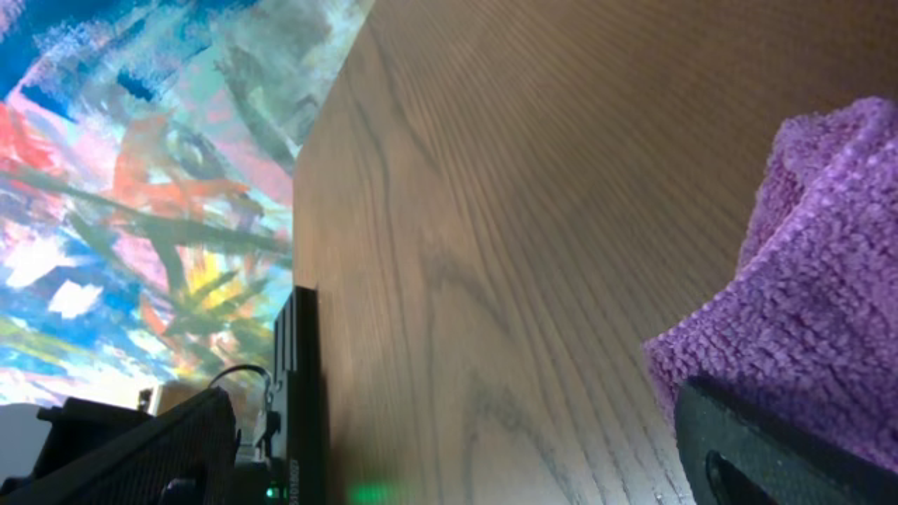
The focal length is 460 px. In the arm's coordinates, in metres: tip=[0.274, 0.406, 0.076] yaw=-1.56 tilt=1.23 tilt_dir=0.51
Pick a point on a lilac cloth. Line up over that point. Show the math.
Lilac cloth: pixel (790, 337)
Spot straight below the gripper: (669, 451)
Gap right in the image ≈ 0.052 m
Gap up in the image ≈ 0.013 m
Image right, in the arm's axes = (cos(yaw), sin(yaw)) = (cos(-1.56), sin(-1.56)) = (0.011, -1.000)
Image up, in the arm's axes = (-sin(yaw), cos(yaw)) = (1.000, 0.011)
Move = gap right * image right + gap up * image up = 0.052 * (0.011, -1.000) + 0.013 * (1.000, 0.011) = (0.014, -0.052) m
Goal = tip + move = (0.274, 0.406) + (0.014, -0.052) = (0.288, 0.354) m
Distance to move = sqrt(0.014^2 + (-0.052)^2) = 0.054 m
Lined up to begin with (within 0.02 m)? 0.054 >= 0.02, so no
